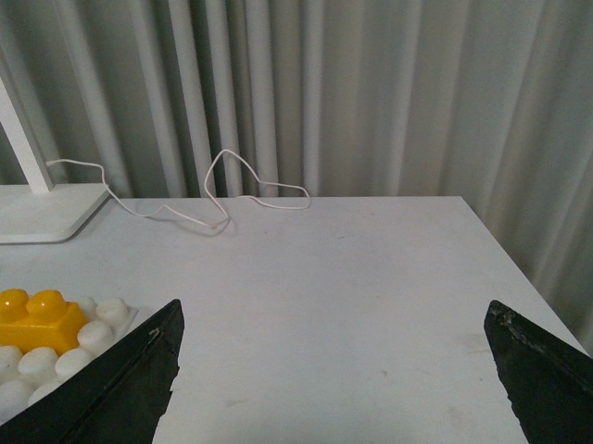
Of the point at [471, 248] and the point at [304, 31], the point at [471, 248] is lower.
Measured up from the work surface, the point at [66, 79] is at 176 mm.
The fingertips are 195 mm off the work surface.
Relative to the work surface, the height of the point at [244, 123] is 110 mm.
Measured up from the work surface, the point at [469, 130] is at 94 mm.
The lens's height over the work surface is 266 mm.
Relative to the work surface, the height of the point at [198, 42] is 225 mm.
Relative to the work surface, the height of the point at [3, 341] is 30 mm.
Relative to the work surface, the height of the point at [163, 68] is 192 mm.
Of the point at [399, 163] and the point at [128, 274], the point at [399, 163] is higher.
